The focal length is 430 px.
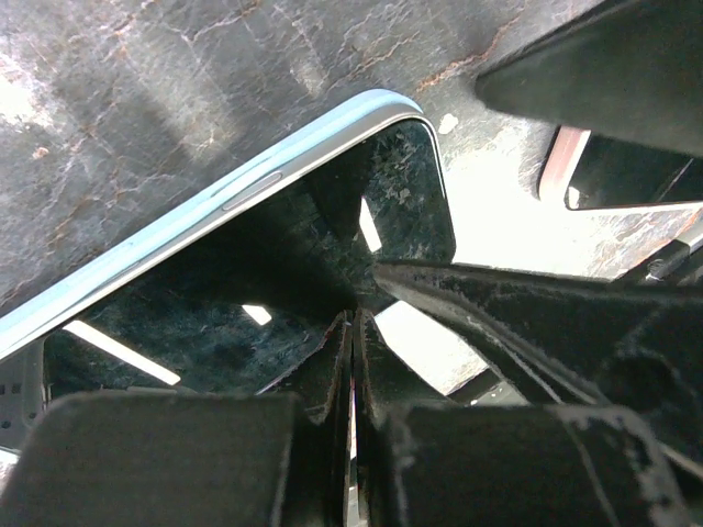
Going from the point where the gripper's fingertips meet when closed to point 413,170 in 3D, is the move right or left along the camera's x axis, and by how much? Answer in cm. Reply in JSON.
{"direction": "right", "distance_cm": 1.8}

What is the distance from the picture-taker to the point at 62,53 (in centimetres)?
8.9

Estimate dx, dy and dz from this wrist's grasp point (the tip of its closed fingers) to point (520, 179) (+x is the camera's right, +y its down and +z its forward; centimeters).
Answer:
(6.6, -5.3, 2.1)

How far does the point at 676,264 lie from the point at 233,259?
11.29 inches

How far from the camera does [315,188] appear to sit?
115 mm

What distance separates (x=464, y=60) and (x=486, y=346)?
0.086 meters

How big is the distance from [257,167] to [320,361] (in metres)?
0.054

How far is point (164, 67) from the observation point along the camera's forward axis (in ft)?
0.321

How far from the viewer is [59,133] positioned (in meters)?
0.096

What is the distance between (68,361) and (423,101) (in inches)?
4.94

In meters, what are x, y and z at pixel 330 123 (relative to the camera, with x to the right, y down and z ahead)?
(-0.007, -0.038, 0.116)

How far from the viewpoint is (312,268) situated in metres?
0.132

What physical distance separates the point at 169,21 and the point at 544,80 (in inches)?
3.78

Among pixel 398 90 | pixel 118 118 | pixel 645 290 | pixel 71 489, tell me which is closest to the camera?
pixel 71 489

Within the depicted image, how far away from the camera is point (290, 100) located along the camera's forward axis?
0.375 feet

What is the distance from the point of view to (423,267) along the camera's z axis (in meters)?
0.101

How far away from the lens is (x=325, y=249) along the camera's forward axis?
5.11 inches

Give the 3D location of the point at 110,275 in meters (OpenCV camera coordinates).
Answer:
(-0.063, 0.002, 0.109)

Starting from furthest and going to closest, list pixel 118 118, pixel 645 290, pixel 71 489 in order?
pixel 118 118
pixel 645 290
pixel 71 489

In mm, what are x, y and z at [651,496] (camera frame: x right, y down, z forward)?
(20, 16, 30)

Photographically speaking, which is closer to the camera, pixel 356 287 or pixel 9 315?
pixel 9 315

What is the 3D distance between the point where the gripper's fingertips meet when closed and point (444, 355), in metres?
0.083

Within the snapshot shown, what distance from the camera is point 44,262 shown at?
0.357ft

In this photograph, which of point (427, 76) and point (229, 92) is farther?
point (427, 76)

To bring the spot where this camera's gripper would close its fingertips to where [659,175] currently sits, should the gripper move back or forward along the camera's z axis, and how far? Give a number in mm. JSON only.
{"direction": "forward", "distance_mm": 42}

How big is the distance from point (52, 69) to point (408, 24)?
8.7 centimetres
